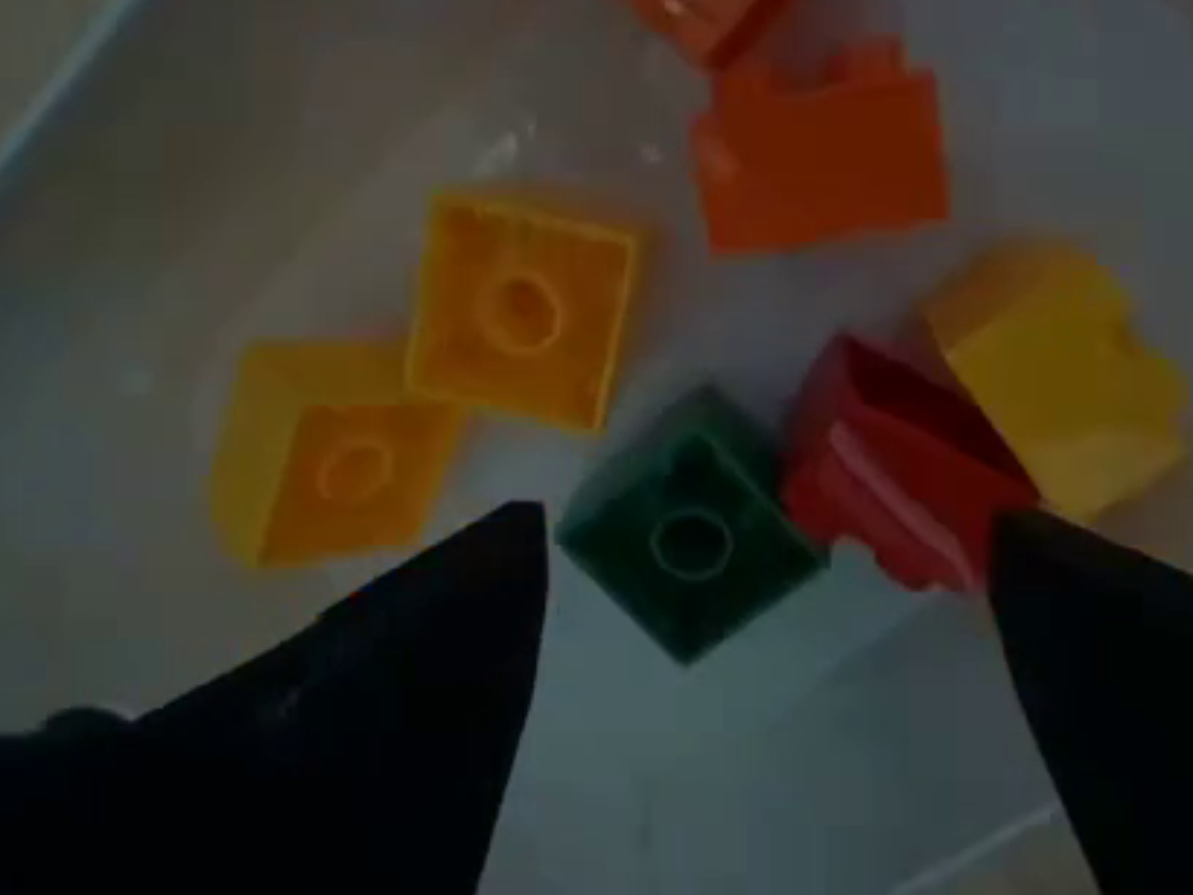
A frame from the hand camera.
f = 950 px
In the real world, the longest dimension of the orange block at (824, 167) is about 3.3 centimetres.
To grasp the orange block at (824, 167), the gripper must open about 2.0 centimetres.
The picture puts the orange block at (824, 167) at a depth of 12.7 centimetres.
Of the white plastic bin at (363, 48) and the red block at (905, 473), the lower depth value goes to the red block.
